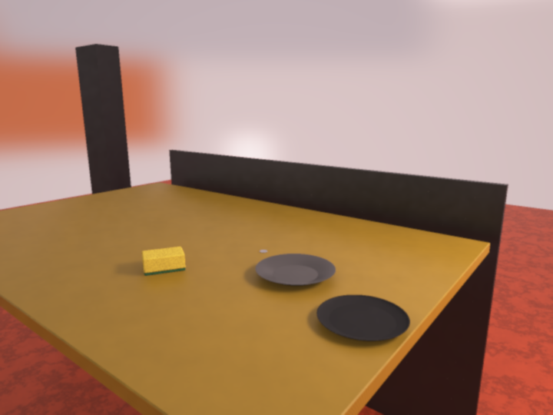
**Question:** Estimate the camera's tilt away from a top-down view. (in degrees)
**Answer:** 76 degrees

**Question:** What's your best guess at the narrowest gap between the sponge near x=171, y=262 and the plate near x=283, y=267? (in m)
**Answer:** 0.16 m

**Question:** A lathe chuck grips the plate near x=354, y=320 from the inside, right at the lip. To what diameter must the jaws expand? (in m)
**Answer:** 0.16 m

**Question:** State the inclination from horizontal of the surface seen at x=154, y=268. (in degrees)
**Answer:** 89 degrees

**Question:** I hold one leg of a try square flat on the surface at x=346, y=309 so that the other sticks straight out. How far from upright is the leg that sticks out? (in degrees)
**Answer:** 1 degree

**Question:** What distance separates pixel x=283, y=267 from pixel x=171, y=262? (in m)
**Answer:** 0.25 m

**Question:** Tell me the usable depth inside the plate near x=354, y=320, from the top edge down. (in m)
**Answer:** 0.01 m

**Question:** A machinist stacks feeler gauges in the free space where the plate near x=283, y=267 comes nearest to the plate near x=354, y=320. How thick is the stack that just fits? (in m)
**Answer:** 0.06 m

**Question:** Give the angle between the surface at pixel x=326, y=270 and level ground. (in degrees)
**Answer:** 21 degrees

